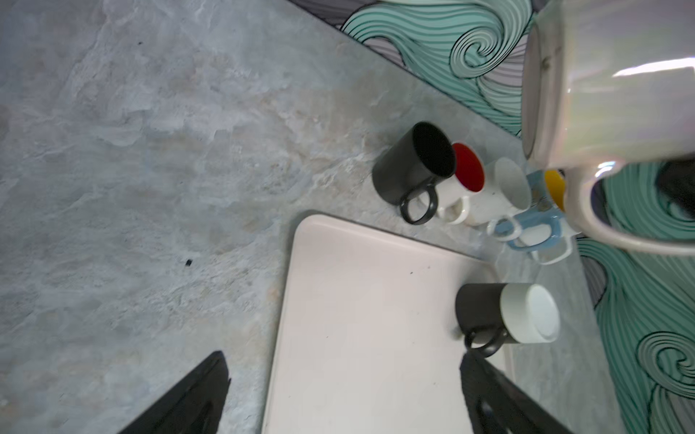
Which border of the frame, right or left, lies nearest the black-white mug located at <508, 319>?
right
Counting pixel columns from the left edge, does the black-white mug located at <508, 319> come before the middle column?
no
